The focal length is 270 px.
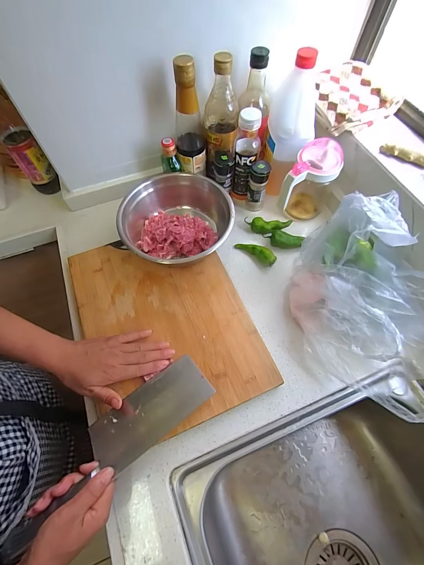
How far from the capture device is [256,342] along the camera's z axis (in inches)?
17.91

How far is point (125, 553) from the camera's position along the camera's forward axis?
1.156 ft

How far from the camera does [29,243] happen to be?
0.613m

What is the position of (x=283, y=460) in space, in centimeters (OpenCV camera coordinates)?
(15.0, 37.5, 56.9)

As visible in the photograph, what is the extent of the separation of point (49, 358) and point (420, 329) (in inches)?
21.31

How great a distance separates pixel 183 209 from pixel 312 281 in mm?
310

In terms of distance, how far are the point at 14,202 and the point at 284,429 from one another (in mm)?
758

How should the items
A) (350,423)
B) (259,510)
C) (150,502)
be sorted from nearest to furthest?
(150,502)
(259,510)
(350,423)

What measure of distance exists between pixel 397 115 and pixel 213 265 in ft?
1.533

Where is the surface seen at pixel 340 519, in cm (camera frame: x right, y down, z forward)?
(25.1, 46.4, 53.0)

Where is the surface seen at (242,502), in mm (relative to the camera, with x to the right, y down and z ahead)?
(62, 439, 538)

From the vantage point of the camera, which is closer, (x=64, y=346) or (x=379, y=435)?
(x=64, y=346)

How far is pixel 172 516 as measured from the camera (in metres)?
0.369

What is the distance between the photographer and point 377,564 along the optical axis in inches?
20.03

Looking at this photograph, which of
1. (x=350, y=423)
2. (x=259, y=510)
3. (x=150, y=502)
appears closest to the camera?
(x=150, y=502)

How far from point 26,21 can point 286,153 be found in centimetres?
56.7

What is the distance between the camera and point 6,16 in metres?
0.516

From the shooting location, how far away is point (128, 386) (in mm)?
427

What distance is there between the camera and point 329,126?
0.533 metres

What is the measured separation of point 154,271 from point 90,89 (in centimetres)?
52.2

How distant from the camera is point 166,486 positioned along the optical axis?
0.384m

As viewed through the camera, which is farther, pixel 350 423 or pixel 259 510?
pixel 350 423

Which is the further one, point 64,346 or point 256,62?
point 256,62
